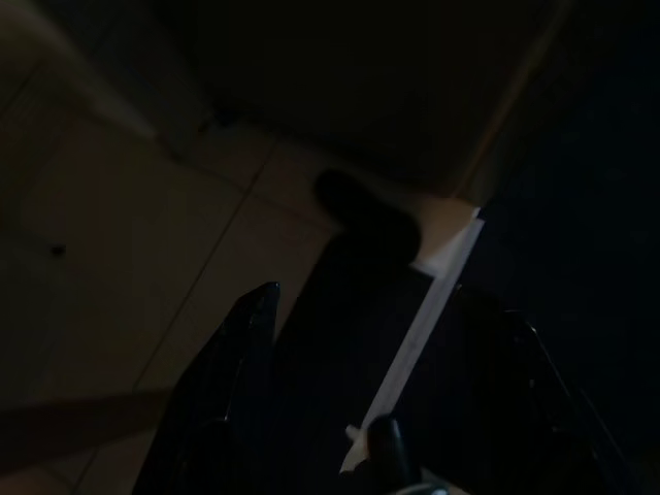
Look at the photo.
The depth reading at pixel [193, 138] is 0.80 m.
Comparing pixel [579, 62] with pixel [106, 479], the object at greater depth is pixel [106, 479].
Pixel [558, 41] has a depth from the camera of 0.34 m.
